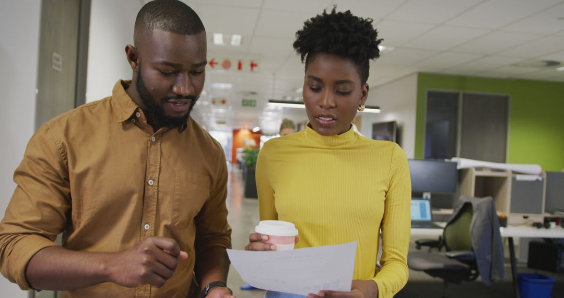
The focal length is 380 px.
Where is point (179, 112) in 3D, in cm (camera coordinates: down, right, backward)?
(-10, -29, -106)

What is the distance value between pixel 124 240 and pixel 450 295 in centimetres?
391

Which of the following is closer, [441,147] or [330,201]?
[330,201]

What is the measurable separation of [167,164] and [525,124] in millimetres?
8495

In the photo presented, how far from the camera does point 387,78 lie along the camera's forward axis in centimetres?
816

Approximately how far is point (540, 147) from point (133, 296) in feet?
29.1

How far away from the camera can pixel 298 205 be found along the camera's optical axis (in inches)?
43.4

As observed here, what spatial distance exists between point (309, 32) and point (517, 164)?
397 cm

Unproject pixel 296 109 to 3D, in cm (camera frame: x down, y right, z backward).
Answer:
(-159, 57, -1497)

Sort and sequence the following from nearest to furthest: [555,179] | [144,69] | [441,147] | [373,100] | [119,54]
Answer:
[144,69], [119,54], [555,179], [441,147], [373,100]

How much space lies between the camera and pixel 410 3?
3.95 metres

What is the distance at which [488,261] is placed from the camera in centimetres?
309

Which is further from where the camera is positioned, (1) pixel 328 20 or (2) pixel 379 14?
(2) pixel 379 14

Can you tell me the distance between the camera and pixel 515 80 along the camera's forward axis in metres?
7.69

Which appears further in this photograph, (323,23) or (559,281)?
(559,281)

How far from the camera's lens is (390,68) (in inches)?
281

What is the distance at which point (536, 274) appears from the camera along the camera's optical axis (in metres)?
3.81

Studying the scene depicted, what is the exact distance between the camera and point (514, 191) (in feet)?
13.8

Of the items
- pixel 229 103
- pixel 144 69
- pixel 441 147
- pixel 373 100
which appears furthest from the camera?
pixel 229 103

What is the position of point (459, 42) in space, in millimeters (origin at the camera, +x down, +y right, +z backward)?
(-1491, 2475, -5266)

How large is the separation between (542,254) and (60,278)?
213 inches

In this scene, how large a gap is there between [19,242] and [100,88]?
2.59m

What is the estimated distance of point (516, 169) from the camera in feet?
13.8
